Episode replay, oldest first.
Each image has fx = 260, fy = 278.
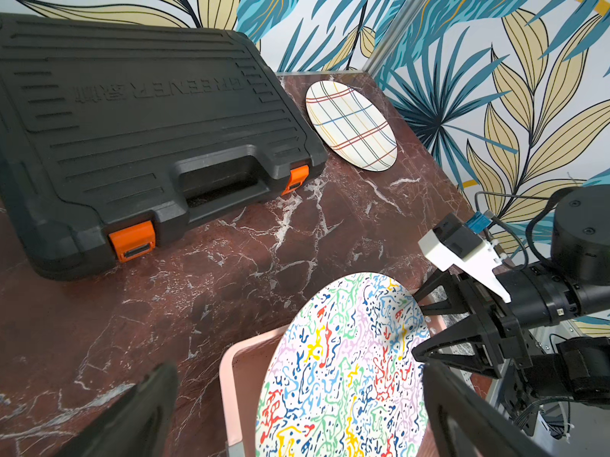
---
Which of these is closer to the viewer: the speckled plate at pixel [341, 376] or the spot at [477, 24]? The speckled plate at pixel [341, 376]
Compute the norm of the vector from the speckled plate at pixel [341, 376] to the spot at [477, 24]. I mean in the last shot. 78.8 centimetres
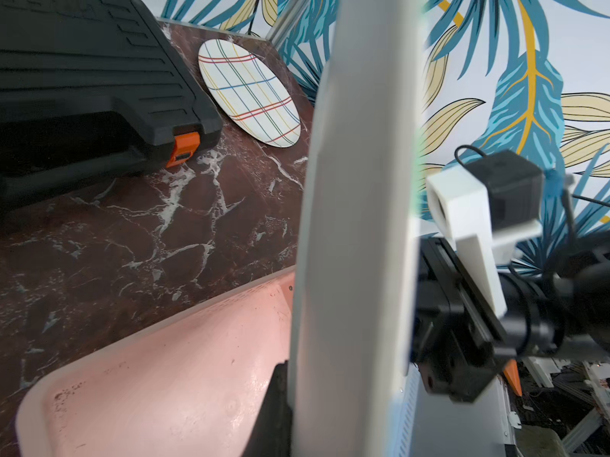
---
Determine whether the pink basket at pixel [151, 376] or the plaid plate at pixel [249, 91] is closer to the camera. The pink basket
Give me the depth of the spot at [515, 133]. 61.2 centimetres
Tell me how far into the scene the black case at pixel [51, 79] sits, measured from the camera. 22.1 centimetres
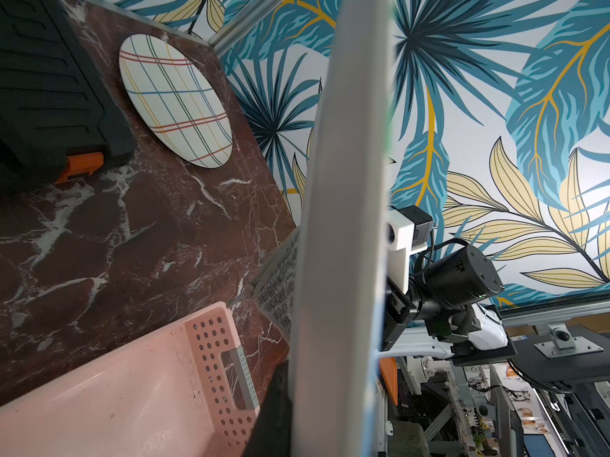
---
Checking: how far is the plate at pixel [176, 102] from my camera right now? 50.3 centimetres
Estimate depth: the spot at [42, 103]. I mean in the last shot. 23.7 centimetres
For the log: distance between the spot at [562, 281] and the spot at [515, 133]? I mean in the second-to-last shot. 57.0 centimetres
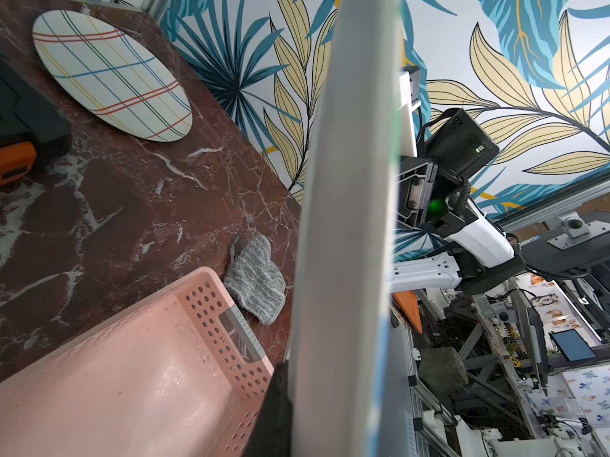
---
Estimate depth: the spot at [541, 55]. 56.0 centimetres
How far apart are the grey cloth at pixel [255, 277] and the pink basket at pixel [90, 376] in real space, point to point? 26.0 centimetres
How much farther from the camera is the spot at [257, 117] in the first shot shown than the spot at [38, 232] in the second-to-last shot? 10.2 centimetres
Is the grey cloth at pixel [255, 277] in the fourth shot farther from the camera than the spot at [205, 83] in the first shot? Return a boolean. True
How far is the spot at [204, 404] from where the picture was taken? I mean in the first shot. 26.4 centimetres
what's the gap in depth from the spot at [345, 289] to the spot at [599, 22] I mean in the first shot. 21.3 centimetres
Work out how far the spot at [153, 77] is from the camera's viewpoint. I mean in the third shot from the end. 29.9 centimetres
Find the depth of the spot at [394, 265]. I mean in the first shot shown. 48.1 centimetres
